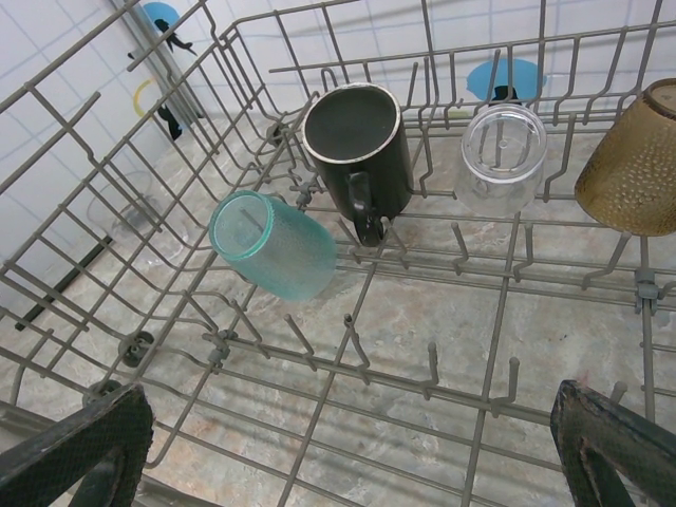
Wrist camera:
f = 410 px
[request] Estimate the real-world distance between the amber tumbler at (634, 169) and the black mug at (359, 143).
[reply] ~181 millimeters
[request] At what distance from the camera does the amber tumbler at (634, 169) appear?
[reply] ~254 millimeters
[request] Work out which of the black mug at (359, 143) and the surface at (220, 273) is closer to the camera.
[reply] the black mug at (359, 143)
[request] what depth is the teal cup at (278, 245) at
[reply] ~300 millimeters
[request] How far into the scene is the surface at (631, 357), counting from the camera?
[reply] ~285 millimeters
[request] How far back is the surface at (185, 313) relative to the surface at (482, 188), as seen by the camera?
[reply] ~137 millimeters
